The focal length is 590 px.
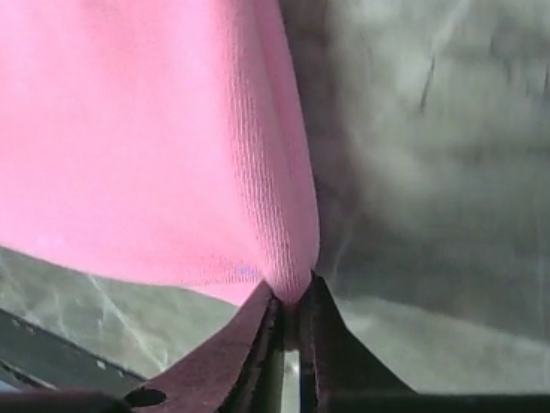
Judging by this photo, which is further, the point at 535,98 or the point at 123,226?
the point at 123,226

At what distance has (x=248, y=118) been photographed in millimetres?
108

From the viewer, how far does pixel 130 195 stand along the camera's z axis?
0.509ft

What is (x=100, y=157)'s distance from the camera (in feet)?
0.494

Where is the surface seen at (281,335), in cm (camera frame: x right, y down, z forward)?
(0.1, 2.6, 11.6)

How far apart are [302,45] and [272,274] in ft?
0.162

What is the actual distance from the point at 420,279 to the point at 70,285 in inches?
6.64

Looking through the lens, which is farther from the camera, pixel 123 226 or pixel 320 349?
pixel 123 226

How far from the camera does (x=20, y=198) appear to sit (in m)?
0.191

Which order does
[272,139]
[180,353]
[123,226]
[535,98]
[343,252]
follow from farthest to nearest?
[180,353], [123,226], [343,252], [272,139], [535,98]

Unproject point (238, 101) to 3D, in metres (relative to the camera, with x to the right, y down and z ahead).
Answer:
(-0.006, -0.019, 0.106)

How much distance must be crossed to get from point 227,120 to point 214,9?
20 mm

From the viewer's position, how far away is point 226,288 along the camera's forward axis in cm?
16.6

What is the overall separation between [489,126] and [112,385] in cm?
27.2

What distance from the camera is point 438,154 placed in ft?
0.352

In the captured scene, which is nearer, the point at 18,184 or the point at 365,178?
the point at 365,178

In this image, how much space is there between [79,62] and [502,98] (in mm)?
87

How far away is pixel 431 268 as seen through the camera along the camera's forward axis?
12.9 cm

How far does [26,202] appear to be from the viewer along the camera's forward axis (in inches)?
7.50

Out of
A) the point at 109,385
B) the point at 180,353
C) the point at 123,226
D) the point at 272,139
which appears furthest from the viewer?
the point at 109,385

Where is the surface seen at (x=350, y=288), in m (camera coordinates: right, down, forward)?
(0.019, 0.021, 0.150)

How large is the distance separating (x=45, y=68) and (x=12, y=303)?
0.694ft

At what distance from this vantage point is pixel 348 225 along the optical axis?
13.4cm
